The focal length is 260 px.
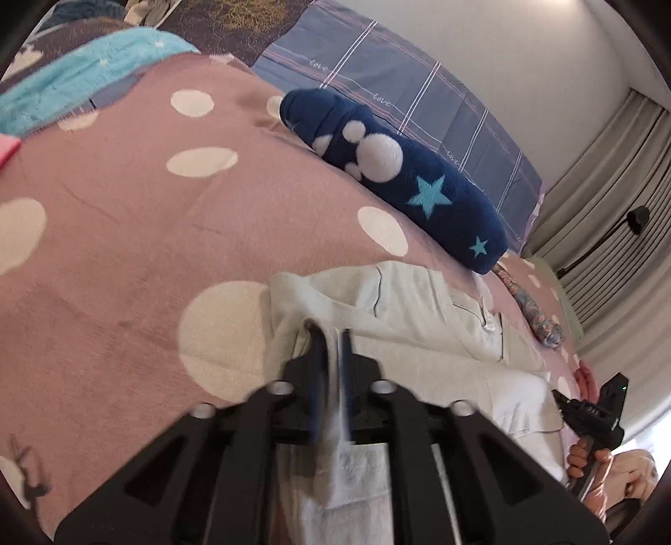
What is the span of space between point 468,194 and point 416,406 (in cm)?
30.3

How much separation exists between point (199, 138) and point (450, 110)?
98.2 cm

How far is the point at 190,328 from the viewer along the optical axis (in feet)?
0.354

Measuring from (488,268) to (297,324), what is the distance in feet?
1.008

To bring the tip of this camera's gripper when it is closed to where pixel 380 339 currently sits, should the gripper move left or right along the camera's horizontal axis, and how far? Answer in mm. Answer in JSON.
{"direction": "right", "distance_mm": 31}

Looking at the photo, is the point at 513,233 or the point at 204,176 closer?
the point at 204,176

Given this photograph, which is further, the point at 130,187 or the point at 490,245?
the point at 490,245

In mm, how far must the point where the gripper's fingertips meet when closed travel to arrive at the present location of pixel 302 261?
65

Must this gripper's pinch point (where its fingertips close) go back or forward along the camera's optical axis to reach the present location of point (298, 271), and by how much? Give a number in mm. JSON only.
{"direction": "forward", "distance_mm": 37}

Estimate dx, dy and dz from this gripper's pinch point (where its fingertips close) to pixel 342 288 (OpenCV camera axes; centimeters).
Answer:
(0.7, -2.4, 4.0)

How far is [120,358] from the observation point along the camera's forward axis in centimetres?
8.0

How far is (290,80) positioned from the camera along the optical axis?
647 millimetres

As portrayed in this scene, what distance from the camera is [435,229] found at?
1.046 ft

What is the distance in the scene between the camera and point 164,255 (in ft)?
0.409

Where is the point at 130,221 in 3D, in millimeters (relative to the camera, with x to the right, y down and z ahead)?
(-133, -33, 128)

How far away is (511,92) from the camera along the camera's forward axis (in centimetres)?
82.4

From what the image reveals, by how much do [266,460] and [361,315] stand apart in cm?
12.0

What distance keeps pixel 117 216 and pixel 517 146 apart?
4.865 ft

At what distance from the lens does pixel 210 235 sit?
5.93 inches

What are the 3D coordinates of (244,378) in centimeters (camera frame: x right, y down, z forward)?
(-4.0, 4.8, 10.5)

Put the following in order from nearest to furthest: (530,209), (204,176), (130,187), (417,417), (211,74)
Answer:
(417,417) → (130,187) → (204,176) → (211,74) → (530,209)

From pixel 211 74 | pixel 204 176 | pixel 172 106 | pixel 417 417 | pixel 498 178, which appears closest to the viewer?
pixel 417 417

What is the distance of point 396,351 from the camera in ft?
0.526

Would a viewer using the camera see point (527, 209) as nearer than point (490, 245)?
No

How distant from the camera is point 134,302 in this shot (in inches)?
3.92

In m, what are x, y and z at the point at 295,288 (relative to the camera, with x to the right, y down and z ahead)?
(-0.021, 0.009, 0.138)

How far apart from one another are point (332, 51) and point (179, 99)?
0.679 m
